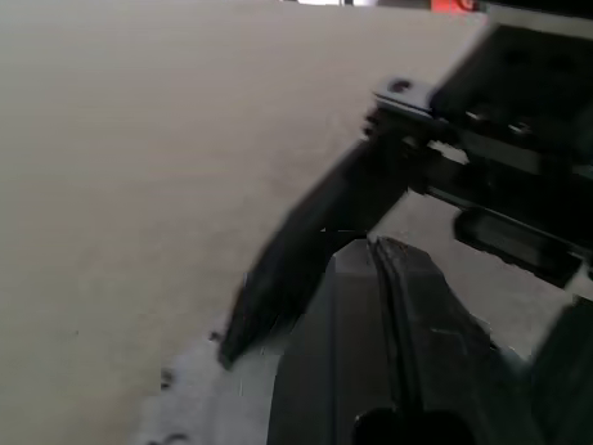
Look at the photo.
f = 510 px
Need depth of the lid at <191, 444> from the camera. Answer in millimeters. Close to 122 mm.
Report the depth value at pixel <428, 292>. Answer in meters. About 0.076 m.
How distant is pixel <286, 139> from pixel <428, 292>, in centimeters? That's roughly 24.8 cm.
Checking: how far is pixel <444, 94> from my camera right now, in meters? I'd estimate 0.124 m.
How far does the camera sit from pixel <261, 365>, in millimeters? Somewhere near 132 mm.
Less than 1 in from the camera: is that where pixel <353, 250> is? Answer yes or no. no
